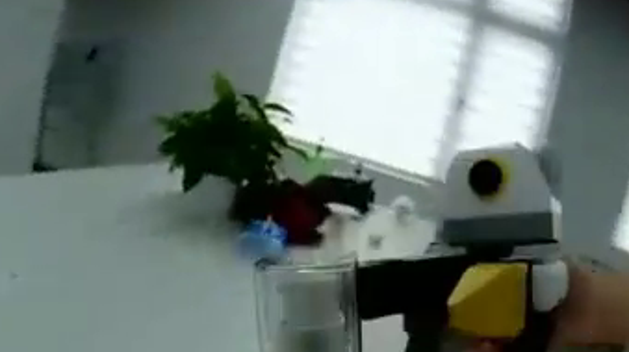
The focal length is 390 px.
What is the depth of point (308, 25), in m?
2.196
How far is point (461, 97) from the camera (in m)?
2.016
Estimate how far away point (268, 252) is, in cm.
88.2
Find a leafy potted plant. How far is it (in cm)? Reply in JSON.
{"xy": [231, 139], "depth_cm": 99.9}
